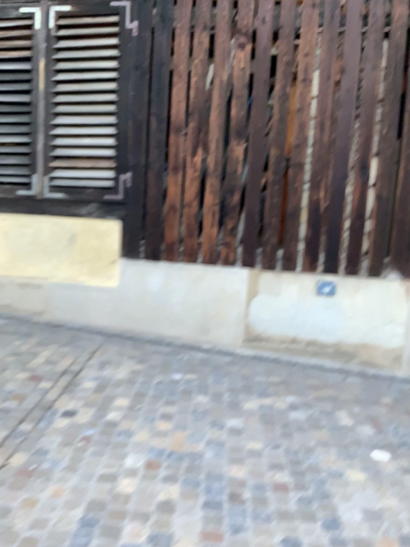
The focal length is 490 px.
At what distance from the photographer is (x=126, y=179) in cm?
427

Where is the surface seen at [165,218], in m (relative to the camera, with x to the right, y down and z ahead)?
(-0.35, -0.48, 4.26)

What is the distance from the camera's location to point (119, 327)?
4.46m

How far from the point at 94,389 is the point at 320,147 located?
2.57 m

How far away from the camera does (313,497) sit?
232 centimetres

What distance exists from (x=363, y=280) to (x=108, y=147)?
8.09 feet

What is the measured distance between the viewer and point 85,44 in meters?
4.17

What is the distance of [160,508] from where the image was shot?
2.16 m

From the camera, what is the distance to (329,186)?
13.2 feet

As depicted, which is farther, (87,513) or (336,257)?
(336,257)

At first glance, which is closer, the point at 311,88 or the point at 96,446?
the point at 96,446

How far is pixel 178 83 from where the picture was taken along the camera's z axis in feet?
13.4

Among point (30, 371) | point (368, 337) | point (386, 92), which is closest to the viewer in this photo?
point (30, 371)

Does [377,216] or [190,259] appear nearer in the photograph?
[377,216]

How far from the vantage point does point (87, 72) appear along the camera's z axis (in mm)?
4209

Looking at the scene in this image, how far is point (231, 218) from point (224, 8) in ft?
5.61

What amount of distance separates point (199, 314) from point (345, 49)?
98.2 inches

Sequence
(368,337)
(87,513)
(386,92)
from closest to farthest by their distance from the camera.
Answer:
(87,513) < (386,92) < (368,337)

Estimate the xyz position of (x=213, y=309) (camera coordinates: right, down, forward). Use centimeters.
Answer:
(7, 32, 432)

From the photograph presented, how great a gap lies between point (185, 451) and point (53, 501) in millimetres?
741

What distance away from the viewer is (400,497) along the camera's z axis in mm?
2392

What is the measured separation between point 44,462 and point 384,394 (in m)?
2.46

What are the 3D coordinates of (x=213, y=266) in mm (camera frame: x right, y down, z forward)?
(70, -61, 4270)
